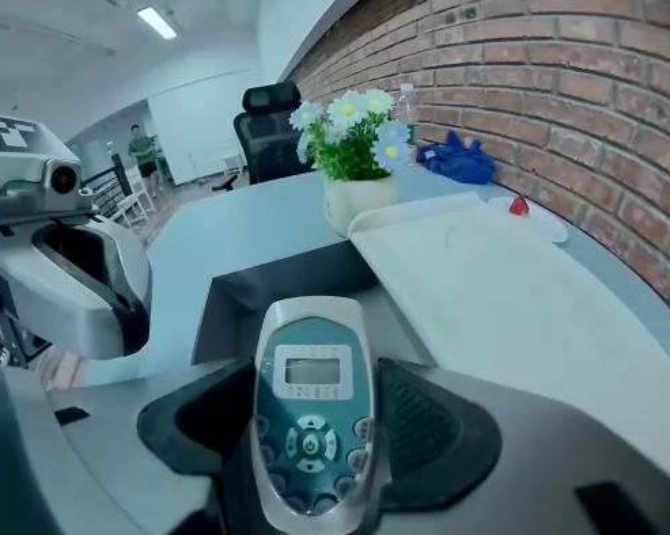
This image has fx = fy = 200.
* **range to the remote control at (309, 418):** 7.3 centimeters.
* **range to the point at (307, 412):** 7.5 centimeters.
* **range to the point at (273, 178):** 123.9 centimeters.
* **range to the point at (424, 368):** 7.4 centimeters.
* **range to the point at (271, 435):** 6.9 centimeters.
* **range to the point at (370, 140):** 20.0 centimeters.
